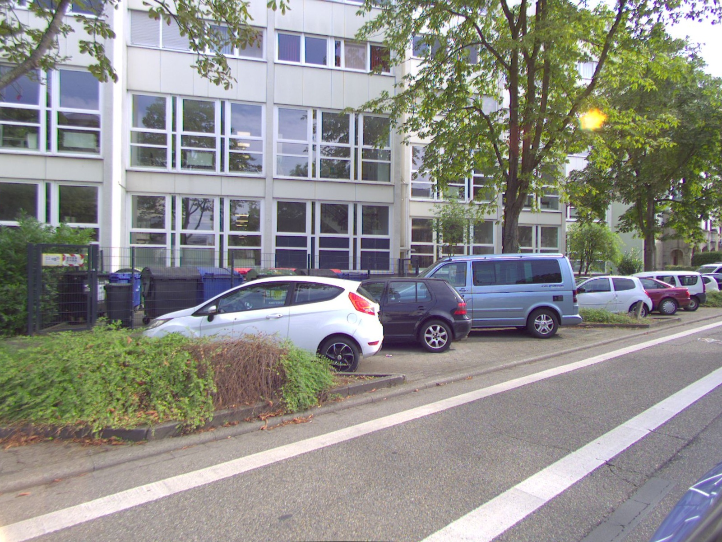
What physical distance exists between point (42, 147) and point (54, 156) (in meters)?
0.49

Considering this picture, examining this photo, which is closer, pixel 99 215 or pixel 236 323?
pixel 236 323

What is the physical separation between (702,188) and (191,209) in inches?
928

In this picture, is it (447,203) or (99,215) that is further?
(447,203)

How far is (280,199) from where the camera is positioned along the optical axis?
18099mm

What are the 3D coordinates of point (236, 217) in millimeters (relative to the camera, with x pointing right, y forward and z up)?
(-6035, 21517, 2479)

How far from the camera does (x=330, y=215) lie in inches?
909

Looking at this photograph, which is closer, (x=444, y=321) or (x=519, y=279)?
(x=444, y=321)

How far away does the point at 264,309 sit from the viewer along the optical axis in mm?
6657

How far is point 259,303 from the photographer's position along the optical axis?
6.70m

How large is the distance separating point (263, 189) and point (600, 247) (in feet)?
78.7

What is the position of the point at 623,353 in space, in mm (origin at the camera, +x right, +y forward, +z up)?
(4895, 8577, -1477)

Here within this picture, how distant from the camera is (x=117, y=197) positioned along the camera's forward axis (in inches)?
605

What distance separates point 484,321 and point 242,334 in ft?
20.7

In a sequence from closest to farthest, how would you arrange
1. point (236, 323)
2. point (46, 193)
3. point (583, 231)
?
1. point (236, 323)
2. point (46, 193)
3. point (583, 231)

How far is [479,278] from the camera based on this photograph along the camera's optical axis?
35.7 feet

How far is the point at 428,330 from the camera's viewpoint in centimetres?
939

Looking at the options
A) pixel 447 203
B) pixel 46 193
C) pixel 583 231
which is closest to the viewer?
pixel 46 193

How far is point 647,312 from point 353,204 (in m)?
11.2

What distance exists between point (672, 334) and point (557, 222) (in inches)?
703

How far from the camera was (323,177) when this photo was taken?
60.7 feet

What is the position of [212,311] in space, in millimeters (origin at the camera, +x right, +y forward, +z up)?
(-2218, 6594, -581)

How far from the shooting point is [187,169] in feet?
56.1
